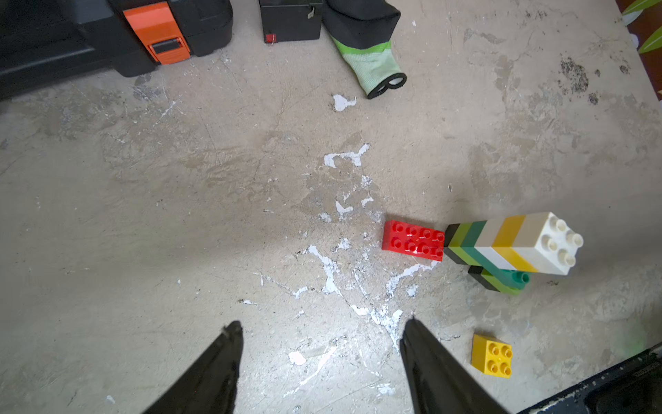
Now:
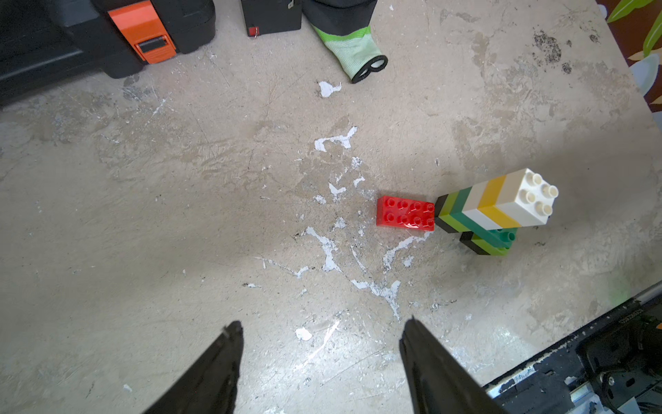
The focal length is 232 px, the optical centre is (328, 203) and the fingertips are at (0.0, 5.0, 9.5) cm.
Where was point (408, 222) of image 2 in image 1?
[415, 250]
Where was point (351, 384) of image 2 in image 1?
out of view
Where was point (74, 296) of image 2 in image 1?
[65, 298]
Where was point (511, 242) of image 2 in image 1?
[524, 283]
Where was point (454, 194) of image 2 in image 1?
[467, 225]
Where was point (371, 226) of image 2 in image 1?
[376, 250]
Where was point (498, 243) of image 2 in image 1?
[510, 282]
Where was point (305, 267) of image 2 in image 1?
[304, 287]
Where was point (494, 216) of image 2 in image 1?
[510, 257]
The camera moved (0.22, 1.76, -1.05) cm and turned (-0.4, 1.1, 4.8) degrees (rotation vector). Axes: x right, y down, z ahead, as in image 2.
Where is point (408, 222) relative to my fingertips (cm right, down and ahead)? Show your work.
In image 1: (415, 250)
Lens distortion: small, but non-square pixels can throw off triangulation
Depth ≈ 26.6 cm
Right of the camera = (x - centre x) * depth / focal length = (408 - 328) * 26.6 / 232 = 9.2 cm
Down from the camera = (y - centre y) * depth / focal length = (222 - 203) * 26.6 / 232 = 2.2 cm
From the fingertips = (right, down, depth) - fingertips = (9.2, 2.2, 26.6) - (0.0, 5.0, 9.5) = (9.2, -2.8, 17.1) cm
Would the fingertips close on that exact spot? no
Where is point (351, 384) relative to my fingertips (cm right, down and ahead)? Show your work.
In image 1: out of view, so can't triangulate
Depth ≈ 24.6 cm
Right of the camera ≈ 2.5 cm
Down from the camera ≈ 18.0 cm
From the fingertips = (right, down, depth) - fingertips = (2.5, 18.0, 24.6) - (0.0, 5.0, 9.5) = (2.5, 13.0, 15.1) cm
Would the fingertips close on that exact spot? no
